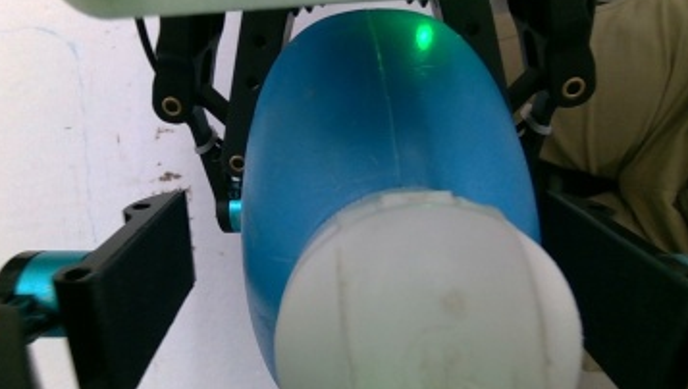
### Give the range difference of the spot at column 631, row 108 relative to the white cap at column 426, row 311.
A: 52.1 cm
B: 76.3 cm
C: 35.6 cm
C

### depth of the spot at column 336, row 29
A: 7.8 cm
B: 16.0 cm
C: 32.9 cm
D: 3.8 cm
A

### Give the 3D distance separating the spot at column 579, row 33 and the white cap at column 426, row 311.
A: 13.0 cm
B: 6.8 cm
B

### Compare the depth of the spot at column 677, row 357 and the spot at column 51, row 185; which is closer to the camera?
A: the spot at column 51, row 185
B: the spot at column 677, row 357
B

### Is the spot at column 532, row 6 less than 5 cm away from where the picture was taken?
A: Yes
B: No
B

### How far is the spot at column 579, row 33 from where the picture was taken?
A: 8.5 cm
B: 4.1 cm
A

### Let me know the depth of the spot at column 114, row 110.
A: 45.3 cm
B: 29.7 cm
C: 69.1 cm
B

